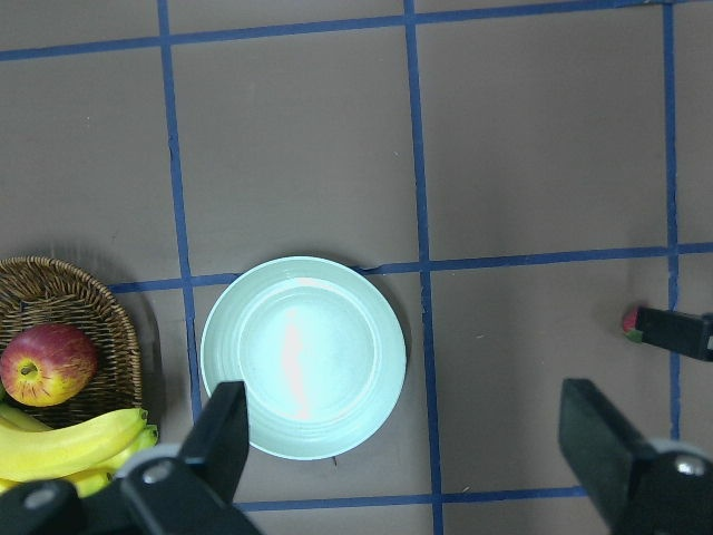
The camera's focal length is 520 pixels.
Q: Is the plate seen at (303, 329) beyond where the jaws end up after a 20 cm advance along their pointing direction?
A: yes
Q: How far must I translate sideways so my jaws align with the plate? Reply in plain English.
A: Roughly 8.0 cm left.
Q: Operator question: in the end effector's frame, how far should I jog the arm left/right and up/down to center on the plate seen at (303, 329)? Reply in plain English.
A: Go 8.0 cm left and 9.6 cm down.
